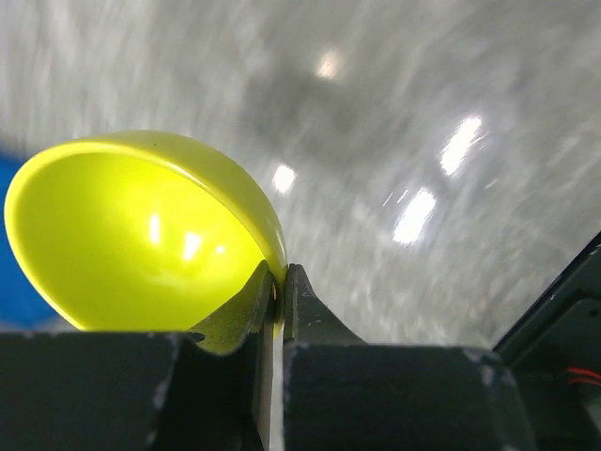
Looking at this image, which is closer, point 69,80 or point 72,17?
point 72,17

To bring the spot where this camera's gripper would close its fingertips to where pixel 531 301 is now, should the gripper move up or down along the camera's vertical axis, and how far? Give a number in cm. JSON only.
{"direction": "down", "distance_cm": 3.9}

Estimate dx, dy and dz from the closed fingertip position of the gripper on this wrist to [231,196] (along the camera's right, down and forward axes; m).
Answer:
(-0.016, -0.028, -0.032)

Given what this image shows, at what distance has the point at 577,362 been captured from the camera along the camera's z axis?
0.286 meters

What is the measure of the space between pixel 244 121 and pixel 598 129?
23.2 cm

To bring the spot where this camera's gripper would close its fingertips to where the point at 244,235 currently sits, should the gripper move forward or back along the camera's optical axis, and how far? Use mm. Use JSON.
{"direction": "forward", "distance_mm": 24}

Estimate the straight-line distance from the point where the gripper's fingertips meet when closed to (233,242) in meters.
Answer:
0.039

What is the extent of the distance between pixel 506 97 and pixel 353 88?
0.096 meters

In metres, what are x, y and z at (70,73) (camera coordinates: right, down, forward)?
(-0.183, -0.123, 0.291)

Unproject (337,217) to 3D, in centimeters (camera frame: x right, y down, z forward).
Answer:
(3.0, -0.8, 29.0)

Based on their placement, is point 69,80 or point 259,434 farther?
point 69,80

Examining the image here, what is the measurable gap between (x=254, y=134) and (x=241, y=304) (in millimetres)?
202

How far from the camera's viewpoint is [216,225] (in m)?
0.178

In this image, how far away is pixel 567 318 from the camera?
275mm

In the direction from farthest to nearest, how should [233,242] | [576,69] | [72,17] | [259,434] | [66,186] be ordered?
[72,17]
[576,69]
[233,242]
[66,186]
[259,434]

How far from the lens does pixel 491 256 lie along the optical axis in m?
0.275

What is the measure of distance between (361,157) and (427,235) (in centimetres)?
7.9

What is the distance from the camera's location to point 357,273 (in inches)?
12.12

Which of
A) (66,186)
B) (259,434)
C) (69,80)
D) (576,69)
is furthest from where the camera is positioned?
(69,80)

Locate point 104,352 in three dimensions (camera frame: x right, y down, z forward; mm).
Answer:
(-18, 11, 33)

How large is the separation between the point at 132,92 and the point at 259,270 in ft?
0.745

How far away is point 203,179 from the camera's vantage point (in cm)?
11.5

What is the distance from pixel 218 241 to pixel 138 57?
182mm

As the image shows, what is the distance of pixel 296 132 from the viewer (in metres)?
0.269

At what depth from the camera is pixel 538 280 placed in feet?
0.901

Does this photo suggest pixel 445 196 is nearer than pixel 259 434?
No

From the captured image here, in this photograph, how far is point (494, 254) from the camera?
0.274 m
